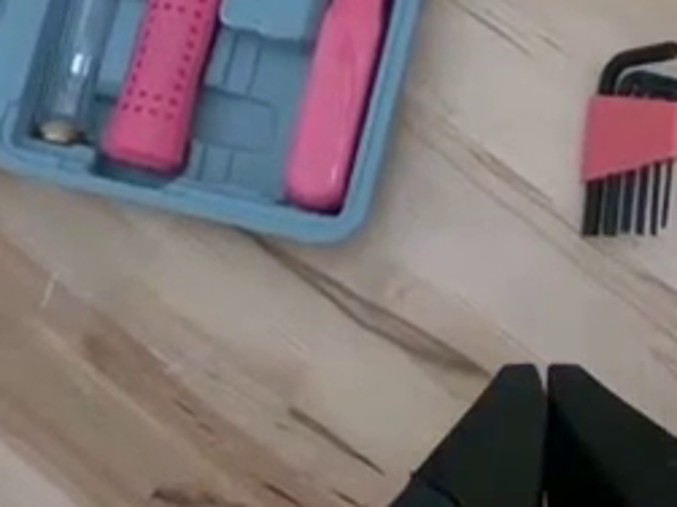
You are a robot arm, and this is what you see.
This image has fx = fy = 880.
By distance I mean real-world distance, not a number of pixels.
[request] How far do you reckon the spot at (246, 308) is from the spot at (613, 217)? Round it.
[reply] Roughly 12 cm.
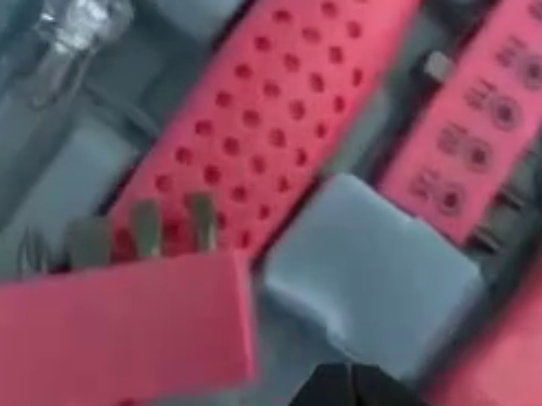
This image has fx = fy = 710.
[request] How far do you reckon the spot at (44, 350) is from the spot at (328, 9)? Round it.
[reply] Roughly 6 cm.
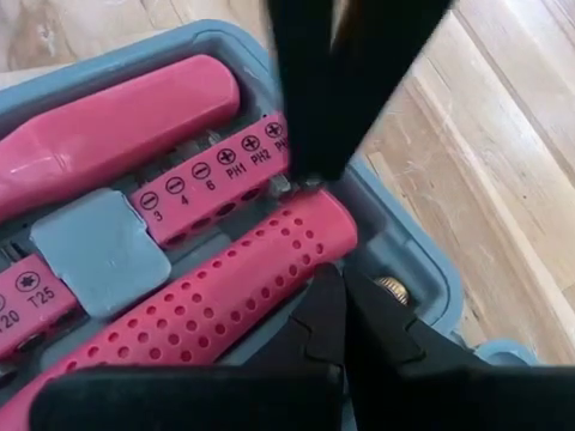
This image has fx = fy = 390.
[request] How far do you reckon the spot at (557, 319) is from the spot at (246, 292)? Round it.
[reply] Roughly 13 cm.
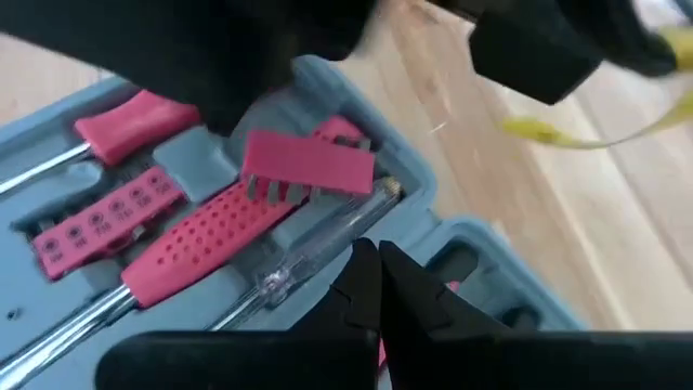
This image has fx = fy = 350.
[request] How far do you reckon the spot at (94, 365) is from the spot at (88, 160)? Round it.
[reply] Roughly 8 cm.
